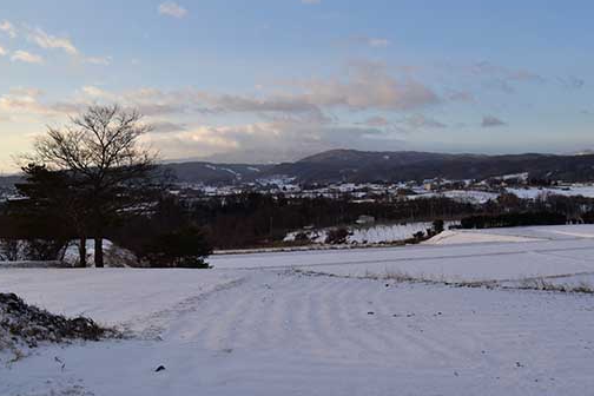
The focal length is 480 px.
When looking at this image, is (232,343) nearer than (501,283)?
Yes

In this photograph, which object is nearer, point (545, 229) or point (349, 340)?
point (349, 340)

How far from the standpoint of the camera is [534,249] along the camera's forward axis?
35.5 meters

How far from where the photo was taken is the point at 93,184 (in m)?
22.6

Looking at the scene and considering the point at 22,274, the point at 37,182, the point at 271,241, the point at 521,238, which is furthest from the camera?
the point at 271,241

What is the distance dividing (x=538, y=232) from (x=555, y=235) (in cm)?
279

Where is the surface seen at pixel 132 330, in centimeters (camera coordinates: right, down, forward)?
(-304, 247, 900)

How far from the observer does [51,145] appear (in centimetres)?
2212

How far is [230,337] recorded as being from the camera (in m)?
8.45

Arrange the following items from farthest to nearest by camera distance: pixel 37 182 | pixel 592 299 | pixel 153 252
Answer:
1. pixel 153 252
2. pixel 37 182
3. pixel 592 299

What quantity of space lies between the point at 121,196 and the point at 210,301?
41.0 ft

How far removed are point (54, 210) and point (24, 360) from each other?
17.9 metres

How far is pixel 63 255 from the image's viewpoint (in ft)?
94.2

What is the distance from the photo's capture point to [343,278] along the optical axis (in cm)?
1585

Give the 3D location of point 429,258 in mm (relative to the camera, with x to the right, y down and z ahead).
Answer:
(9038, 4145, 31924)

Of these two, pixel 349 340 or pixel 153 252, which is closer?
pixel 349 340

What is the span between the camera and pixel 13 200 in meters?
23.7

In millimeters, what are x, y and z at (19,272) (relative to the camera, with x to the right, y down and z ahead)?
(-10418, 2830, 18472)

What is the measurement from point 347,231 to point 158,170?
54.4 m

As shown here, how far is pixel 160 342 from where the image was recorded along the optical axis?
7962 mm

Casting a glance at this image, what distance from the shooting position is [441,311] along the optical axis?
1051 centimetres

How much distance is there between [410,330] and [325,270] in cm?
1694

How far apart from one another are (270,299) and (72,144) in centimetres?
1482
